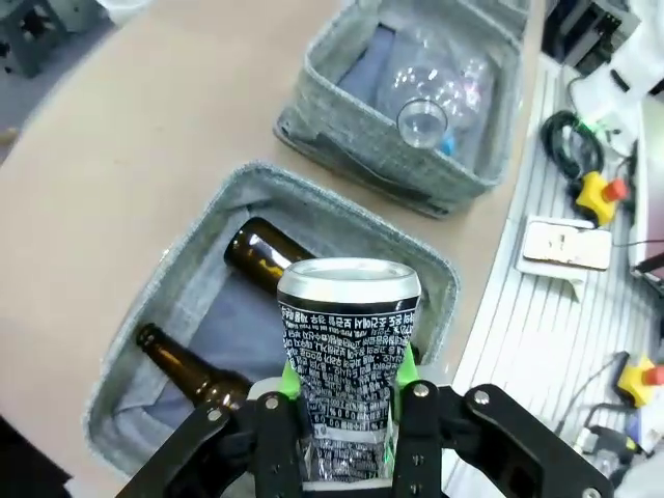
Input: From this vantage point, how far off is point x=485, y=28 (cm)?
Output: 43.3 cm, roughly.
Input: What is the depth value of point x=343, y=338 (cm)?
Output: Around 11.0 cm.
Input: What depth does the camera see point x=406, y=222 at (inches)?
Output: It's about 15.9 in away.
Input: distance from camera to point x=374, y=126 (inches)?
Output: About 12.2 in.
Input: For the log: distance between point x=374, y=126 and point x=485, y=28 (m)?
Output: It comes to 0.299 m.
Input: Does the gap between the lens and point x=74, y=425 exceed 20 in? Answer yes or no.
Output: No
